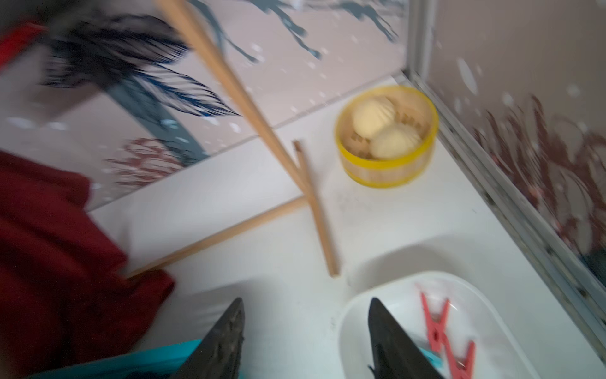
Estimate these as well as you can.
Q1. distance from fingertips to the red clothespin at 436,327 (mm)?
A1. 240

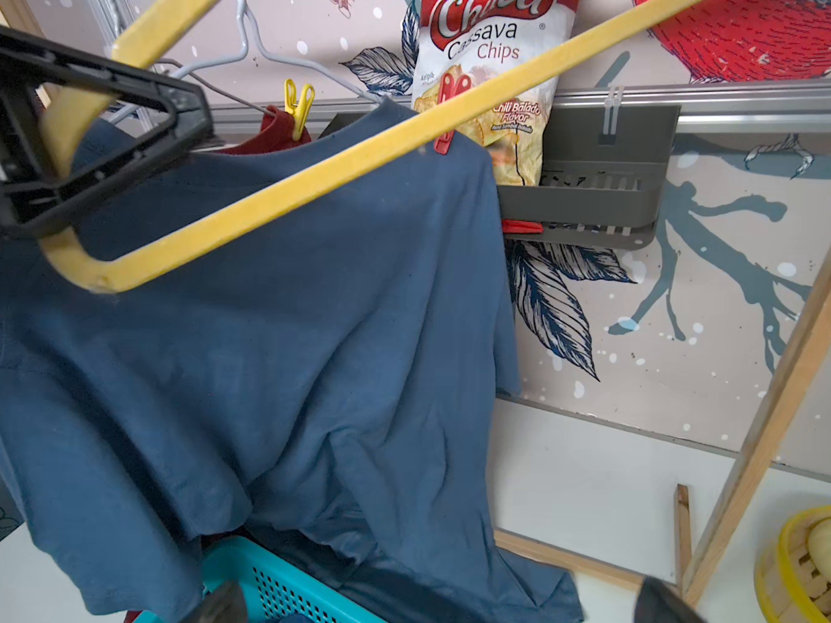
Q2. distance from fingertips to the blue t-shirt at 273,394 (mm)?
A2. 305

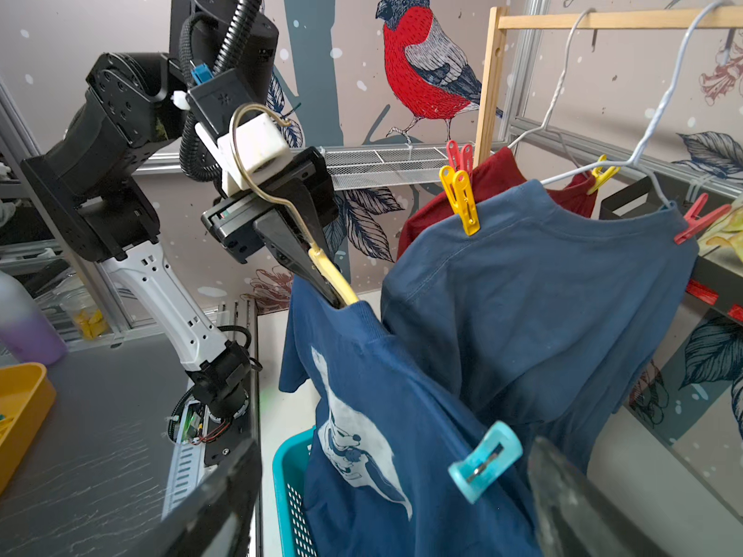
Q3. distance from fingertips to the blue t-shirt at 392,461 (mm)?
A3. 182

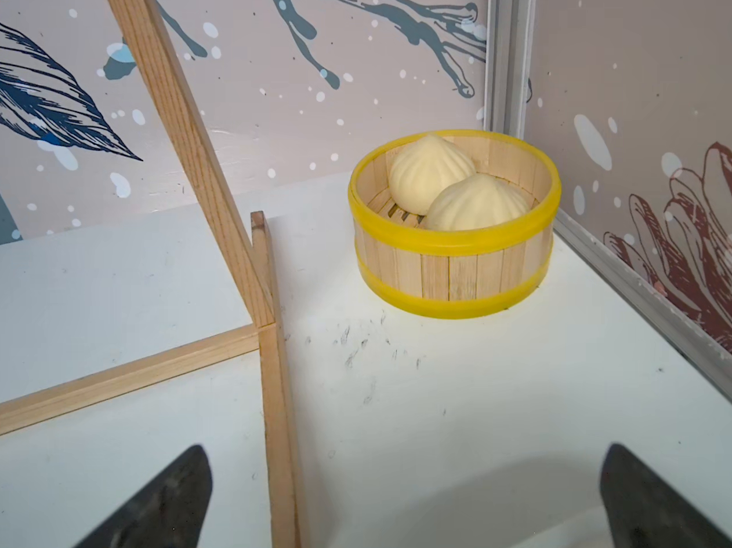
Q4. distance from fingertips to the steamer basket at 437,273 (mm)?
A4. 167

